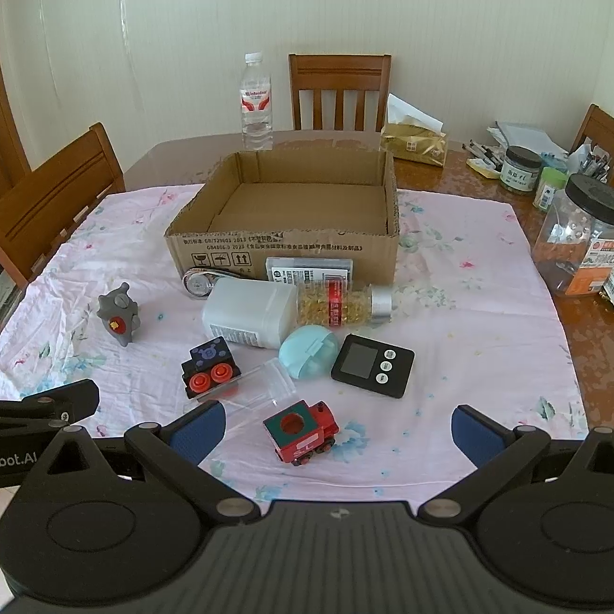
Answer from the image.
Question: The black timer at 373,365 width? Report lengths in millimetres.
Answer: 68 millimetres

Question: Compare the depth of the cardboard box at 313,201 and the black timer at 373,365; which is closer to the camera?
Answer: the black timer

